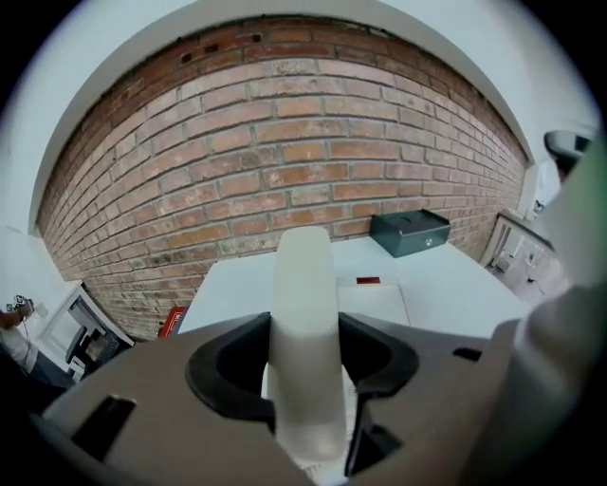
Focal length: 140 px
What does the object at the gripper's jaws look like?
A long, rounded cream-white object
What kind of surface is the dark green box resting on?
A white tabletop
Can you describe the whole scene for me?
A wide, fisheye-style view shows a gripper with a long cream-white object in front of it, above a white table. A dark green metal box sits on the table against a red brick wall framed by white. Part of a person is visible at the left edge.
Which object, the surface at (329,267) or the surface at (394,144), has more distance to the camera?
the surface at (394,144)
